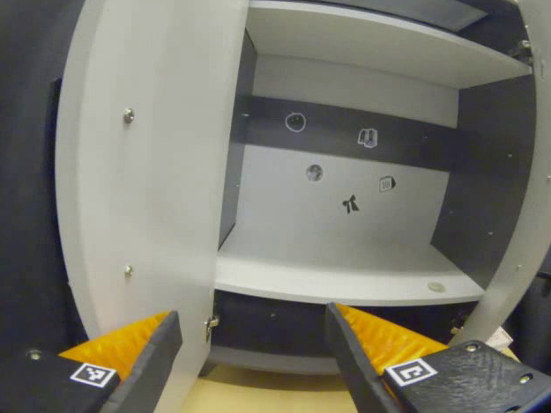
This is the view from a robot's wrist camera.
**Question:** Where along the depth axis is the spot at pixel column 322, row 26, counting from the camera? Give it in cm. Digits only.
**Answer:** 35.9

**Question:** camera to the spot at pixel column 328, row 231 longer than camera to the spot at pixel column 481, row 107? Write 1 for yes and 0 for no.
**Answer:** 1

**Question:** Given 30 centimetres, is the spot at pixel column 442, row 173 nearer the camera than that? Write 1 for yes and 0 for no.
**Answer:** 0

